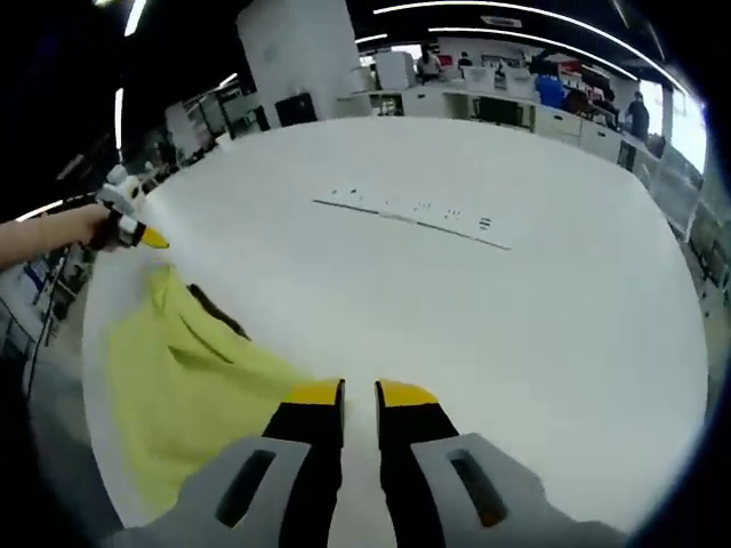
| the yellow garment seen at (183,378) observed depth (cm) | 17.4 |
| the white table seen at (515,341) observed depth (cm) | 16.2 |
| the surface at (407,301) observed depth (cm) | 21.2 |
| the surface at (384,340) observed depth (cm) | 19.0 |
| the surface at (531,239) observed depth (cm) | 23.3 |
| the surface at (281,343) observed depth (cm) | 20.5 |
